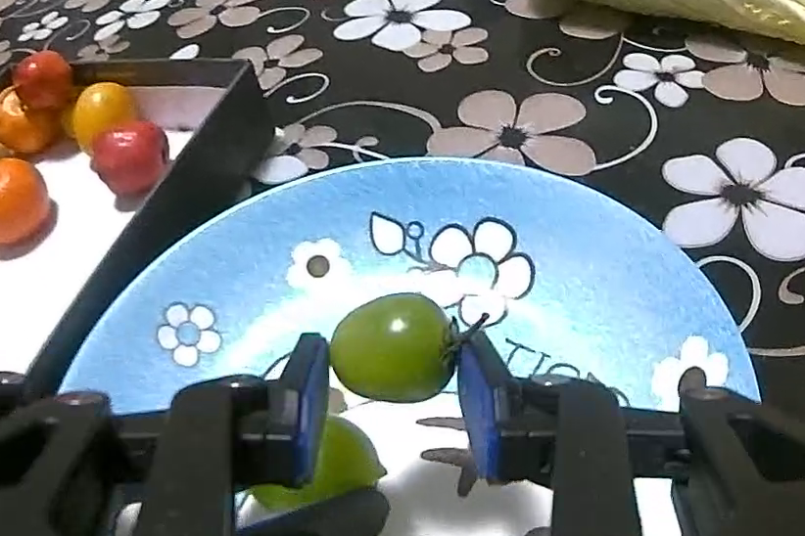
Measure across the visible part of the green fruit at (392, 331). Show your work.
Physical size ≈ 2.1 cm
Edges: (392, 294), (392, 401)
Size in pixels = 401 - 294 = 107 px
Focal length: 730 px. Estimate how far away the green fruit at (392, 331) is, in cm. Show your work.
Depth = focal length × physical size / size in pixels = 730 × 2.1 / 107 = 14.3 cm
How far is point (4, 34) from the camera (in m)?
0.53
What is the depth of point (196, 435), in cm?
7.9
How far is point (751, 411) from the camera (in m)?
0.08
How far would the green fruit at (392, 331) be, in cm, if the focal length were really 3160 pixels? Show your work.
Depth = focal length × physical size / size in pixels = 3160 × 2.1 / 107 = 62.0 cm
